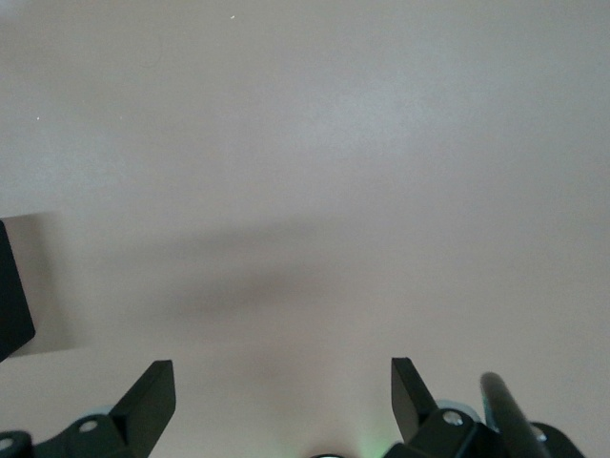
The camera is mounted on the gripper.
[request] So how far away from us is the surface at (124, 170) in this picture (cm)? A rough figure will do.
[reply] Roughly 61 cm from the viewpoint.
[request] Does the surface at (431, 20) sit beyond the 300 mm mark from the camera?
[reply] yes
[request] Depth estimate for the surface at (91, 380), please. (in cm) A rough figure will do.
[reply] 67 cm, roughly.
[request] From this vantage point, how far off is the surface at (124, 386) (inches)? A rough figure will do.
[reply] 26 in from the camera.
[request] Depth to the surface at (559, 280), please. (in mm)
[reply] Roughly 616 mm from the viewpoint.
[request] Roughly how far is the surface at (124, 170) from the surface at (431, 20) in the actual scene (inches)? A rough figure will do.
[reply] My estimate is 21 in.
